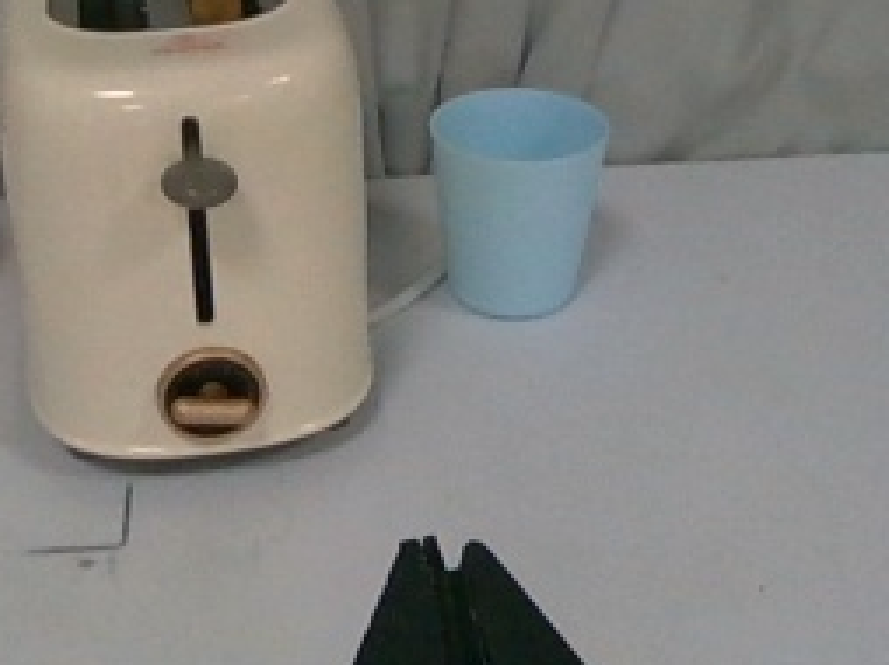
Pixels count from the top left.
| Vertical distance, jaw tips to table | 0.268 meters |
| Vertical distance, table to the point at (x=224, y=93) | 0.153 meters |
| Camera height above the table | 0.337 meters |
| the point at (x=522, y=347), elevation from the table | 0.000 meters |
